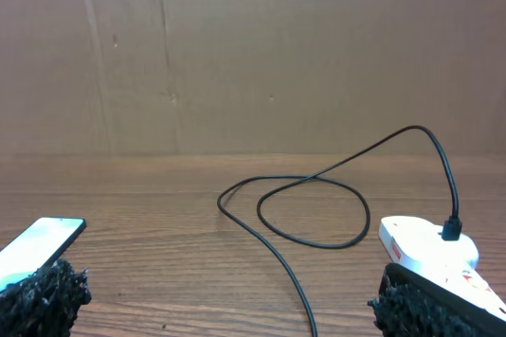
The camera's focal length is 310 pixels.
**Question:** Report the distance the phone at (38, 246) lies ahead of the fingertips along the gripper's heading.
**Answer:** 23.3 cm

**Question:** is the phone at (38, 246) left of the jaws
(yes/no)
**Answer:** yes

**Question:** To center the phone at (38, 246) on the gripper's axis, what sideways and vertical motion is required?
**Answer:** 24.6 cm to the left, 18.1 cm down

